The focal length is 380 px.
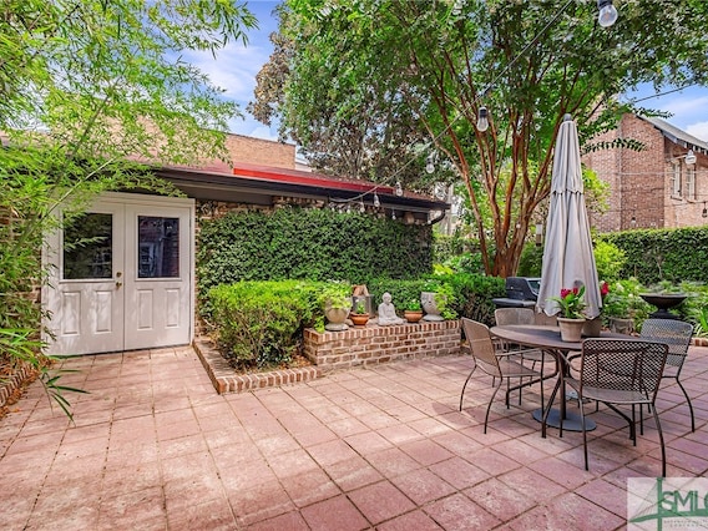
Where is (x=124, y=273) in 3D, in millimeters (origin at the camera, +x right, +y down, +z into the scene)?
(-3194, 111, 5319)

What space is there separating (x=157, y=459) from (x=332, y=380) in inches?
76.6

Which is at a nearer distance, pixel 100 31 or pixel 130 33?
pixel 100 31

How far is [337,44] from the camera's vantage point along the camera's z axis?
19.0 feet

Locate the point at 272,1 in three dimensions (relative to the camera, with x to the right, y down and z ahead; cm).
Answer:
(-93, -302, 438)

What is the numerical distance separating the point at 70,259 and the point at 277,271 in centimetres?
273

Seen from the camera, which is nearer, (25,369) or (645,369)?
(645,369)

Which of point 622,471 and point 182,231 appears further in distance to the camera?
point 182,231

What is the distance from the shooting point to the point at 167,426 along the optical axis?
9.94 ft

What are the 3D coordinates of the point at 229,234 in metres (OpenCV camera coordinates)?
(-1.90, -0.47, 5.86)

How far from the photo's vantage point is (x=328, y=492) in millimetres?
2136

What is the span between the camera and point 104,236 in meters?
5.20

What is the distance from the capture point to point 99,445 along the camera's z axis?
2.72 m

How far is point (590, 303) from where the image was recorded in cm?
339

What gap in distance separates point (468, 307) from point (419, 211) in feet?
8.00

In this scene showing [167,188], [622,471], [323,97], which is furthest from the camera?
[323,97]

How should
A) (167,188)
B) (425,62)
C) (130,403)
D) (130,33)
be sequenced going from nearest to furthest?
(130,33), (130,403), (167,188), (425,62)

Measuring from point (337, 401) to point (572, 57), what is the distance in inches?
217

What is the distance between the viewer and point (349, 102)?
8195 mm

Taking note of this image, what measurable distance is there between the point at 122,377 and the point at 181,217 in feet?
7.95

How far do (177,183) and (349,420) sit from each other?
4.08 m

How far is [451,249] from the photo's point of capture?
1327cm

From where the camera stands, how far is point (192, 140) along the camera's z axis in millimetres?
5077
